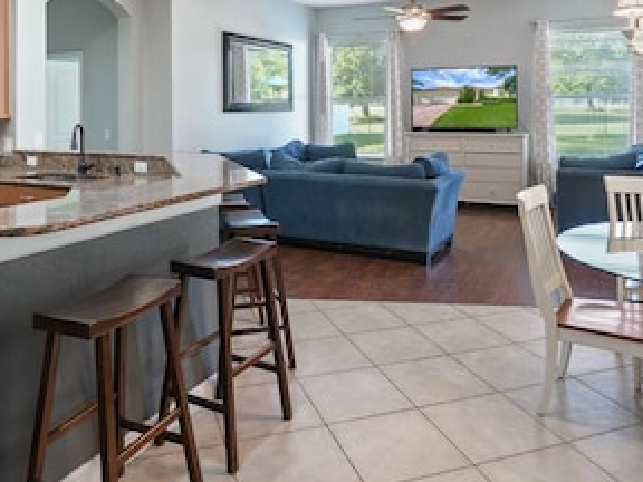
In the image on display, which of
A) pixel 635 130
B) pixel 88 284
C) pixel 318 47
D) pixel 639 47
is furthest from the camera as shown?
pixel 318 47

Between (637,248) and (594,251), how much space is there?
23 cm

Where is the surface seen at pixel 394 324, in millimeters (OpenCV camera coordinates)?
(436, 469, 3843)

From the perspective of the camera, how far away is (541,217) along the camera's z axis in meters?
2.77

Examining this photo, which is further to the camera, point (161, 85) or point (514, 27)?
point (514, 27)

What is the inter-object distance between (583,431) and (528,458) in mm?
351

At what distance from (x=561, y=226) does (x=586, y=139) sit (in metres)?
2.53

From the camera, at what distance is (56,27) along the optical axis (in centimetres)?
645

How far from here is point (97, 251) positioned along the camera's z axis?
6.96 ft

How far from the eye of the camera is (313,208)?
5.47 metres

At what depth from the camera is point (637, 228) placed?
3166 millimetres

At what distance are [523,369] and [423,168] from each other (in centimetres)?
222

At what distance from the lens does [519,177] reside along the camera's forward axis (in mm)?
7618

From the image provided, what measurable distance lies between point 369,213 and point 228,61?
2.70m

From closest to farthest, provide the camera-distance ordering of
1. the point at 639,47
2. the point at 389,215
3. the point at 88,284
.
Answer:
1. the point at 88,284
2. the point at 639,47
3. the point at 389,215

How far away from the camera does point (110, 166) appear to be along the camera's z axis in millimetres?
4161

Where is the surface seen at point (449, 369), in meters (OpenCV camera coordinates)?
(0.64, 0.61, 3.24)

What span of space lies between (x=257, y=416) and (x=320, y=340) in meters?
0.89

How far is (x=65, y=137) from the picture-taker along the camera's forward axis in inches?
265

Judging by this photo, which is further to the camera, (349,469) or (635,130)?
(635,130)

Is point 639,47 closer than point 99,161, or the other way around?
point 639,47

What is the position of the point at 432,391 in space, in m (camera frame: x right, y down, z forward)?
(0.51, 0.66, 3.00)

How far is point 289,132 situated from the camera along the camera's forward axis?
8.21 meters
